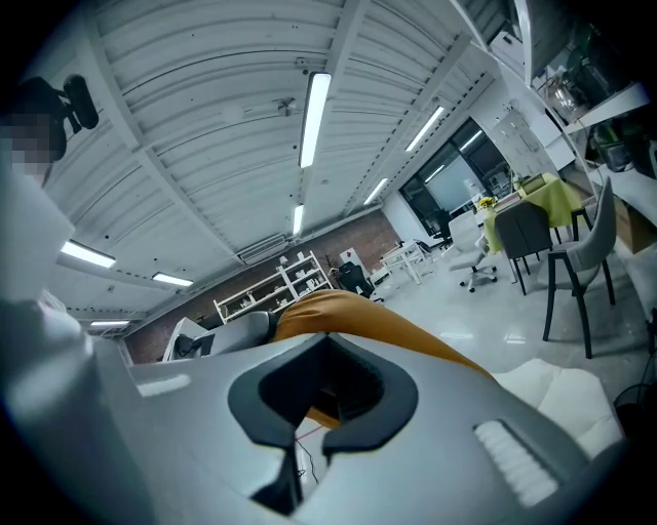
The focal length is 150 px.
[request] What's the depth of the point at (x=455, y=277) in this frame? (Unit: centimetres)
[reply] 205.0cm
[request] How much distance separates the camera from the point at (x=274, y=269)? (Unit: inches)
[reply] 176.1in
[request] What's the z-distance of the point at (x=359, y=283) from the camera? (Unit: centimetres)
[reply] 294.9cm
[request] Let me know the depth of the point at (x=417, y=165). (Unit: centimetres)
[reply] 405.0cm
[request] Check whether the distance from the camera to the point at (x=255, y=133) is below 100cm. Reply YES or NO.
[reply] NO
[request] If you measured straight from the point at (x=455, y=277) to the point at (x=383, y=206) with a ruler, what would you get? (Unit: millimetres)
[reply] 4021mm
